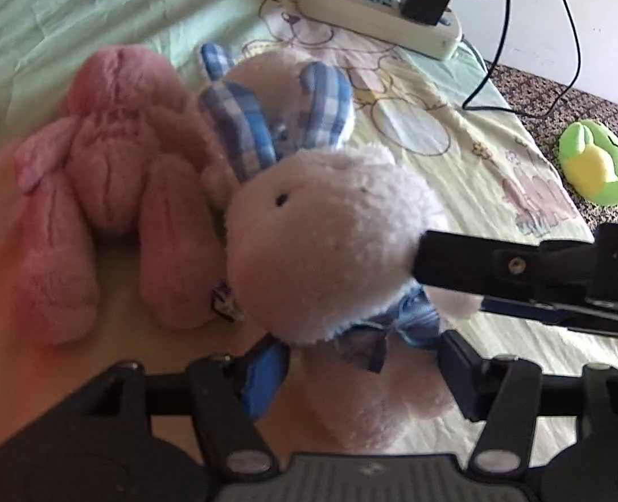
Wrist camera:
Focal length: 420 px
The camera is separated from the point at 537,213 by 29.0 cm.
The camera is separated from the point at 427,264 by 12.9 cm.
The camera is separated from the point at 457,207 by 27.0 cm.
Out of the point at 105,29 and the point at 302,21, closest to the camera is the point at 105,29.
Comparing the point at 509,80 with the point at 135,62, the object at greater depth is the point at 509,80.
